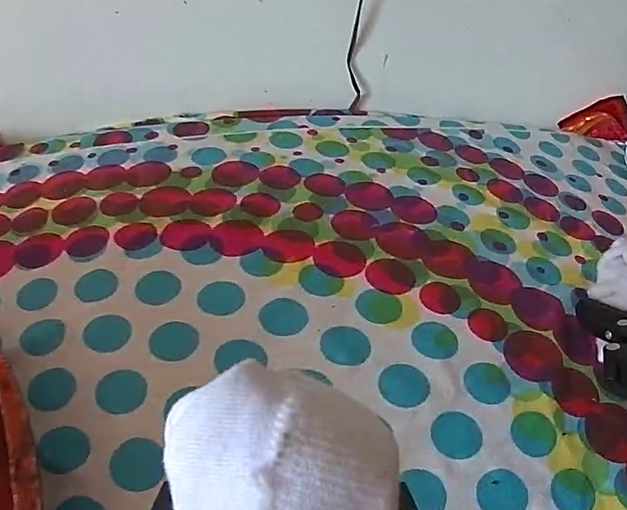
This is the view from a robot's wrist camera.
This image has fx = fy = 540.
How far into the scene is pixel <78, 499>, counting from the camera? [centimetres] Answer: 17.8
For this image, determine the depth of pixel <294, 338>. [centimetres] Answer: 25.0
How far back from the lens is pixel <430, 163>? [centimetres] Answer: 38.3
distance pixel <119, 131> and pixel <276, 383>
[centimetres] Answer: 34.7
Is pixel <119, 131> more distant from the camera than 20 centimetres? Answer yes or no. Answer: yes
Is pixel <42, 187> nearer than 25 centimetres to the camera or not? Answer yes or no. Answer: no
